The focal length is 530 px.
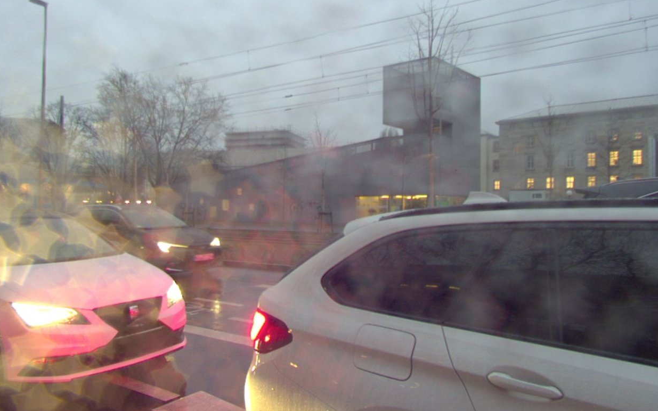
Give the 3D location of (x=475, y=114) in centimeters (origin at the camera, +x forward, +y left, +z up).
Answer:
(4975, -1323, 809)

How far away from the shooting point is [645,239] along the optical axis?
182cm

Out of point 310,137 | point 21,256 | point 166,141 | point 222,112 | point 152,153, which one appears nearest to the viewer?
point 21,256

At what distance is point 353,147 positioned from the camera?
47623mm

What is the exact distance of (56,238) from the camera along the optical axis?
6001 mm

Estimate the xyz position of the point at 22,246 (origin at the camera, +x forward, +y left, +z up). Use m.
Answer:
(5.63, 3.41, -0.45)

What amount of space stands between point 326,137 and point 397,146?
19.7 m

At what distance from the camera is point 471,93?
49079 millimetres

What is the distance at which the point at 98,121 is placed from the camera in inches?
2395

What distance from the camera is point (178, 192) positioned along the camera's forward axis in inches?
2491

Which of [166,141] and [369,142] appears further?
[166,141]

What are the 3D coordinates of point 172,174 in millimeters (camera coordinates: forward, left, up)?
(76629, 23028, 4491)

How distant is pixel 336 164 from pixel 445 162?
9682 millimetres

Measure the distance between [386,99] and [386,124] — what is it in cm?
209

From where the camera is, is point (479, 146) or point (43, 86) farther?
point (479, 146)

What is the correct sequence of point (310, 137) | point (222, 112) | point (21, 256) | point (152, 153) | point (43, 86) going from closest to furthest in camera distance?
point (21, 256)
point (43, 86)
point (310, 137)
point (152, 153)
point (222, 112)

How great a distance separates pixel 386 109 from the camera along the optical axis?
45.8 meters

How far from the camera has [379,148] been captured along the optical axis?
151ft

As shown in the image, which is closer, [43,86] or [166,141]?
[43,86]

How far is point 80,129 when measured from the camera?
61.5 m

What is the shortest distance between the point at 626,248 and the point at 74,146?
68.6 metres

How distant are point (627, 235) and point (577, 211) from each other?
0.16 meters

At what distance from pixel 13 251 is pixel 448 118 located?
4219cm
